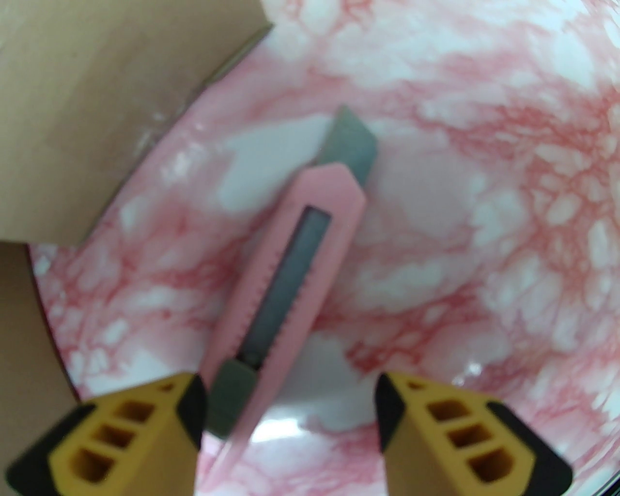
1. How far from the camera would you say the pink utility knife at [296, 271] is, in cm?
10.0 centimeters.
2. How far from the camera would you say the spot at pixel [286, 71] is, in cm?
11.6 centimeters.
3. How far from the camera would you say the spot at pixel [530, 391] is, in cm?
8.9 centimeters.
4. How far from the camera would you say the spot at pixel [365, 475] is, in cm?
9.9 centimeters.
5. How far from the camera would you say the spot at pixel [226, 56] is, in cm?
11.4 centimeters.
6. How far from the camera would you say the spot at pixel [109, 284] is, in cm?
12.4 centimeters.
